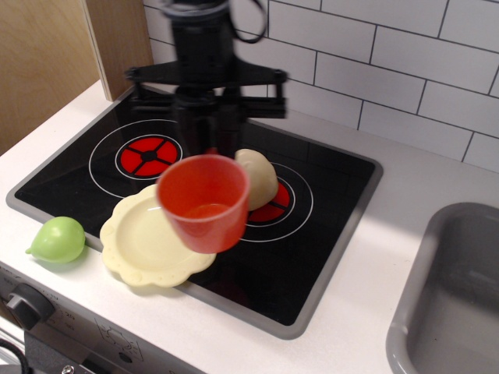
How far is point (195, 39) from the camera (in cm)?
27.4
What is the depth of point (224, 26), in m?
0.283
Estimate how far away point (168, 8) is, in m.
0.265
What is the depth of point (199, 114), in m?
0.315
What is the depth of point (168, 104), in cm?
31.3
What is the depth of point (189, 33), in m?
0.272
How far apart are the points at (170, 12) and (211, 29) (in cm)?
2.5
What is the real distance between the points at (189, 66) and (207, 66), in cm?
1.2
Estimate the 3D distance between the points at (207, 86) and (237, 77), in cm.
2.0
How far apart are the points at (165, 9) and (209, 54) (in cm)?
3.5
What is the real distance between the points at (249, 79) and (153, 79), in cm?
6.1
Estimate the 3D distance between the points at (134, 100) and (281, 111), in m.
0.098
